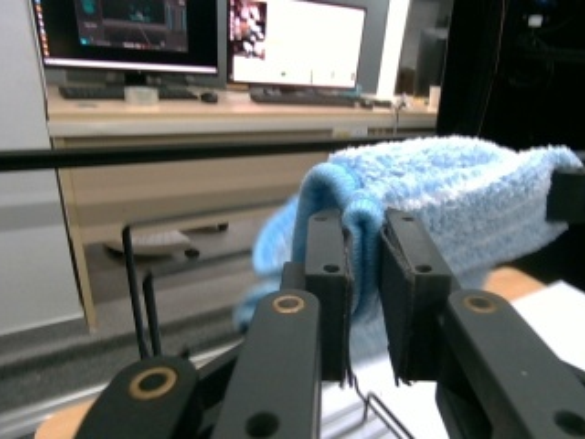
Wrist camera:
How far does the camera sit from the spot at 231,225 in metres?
2.2
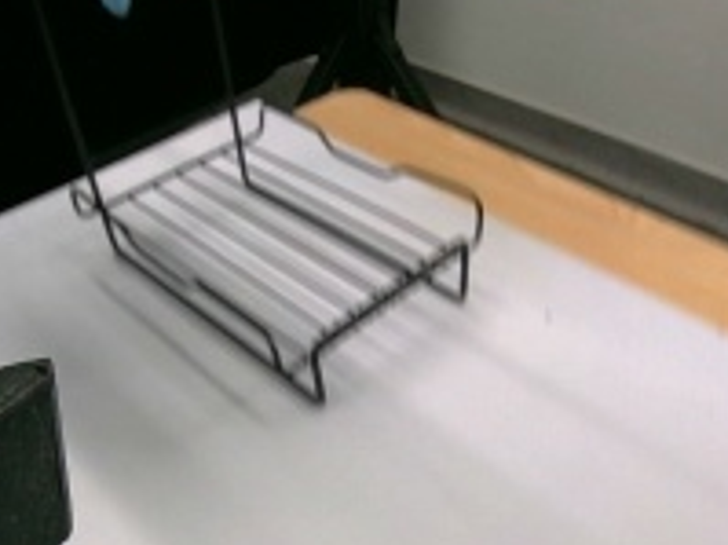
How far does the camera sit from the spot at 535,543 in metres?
0.3
